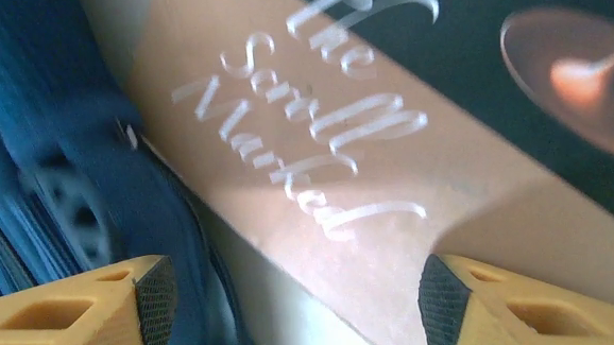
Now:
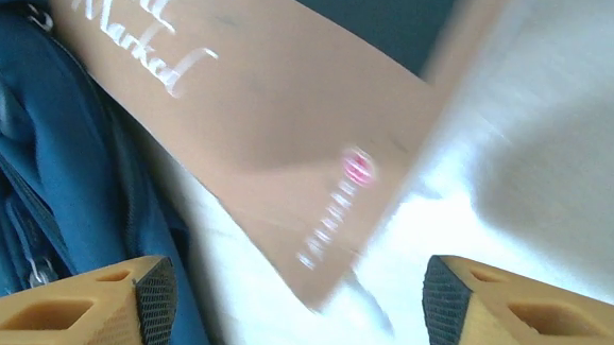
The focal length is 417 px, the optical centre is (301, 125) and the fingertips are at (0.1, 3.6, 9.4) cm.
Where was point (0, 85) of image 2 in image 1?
[107, 232]
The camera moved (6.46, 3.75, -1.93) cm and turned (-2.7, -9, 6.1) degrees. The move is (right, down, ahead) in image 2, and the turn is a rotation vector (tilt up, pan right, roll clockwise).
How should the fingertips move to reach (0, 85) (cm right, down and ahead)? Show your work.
In image 1: (107, 232)
Lens distortion: small
With the camera's turn undone = (107, 232) rotated by (2.7, 9, -6.1) degrees = (194, 221)
Shift in x = 194 - 0 = 194 px
Pixels from centre = 194 - 301 = -107 px
Depth = (focal length * move right - pixels from centre * move ahead) / shift = (417 * 6.46 - (-107) * (-1.93)) / 194 = (2693.82 - 206.51) / 194 = 2487.31 / 194 = 12.8 cm
Right of the camera ~ -9.4 cm
Down from the camera ~ -1.2 cm
Offset = (right, down, depth) - fingertips = (-9.4, -1.2, 12.8) - (0.1, 3.6, 9.4) = (-9.5, -4.8, 3.4) cm
Is that point where the fingertips would close? no
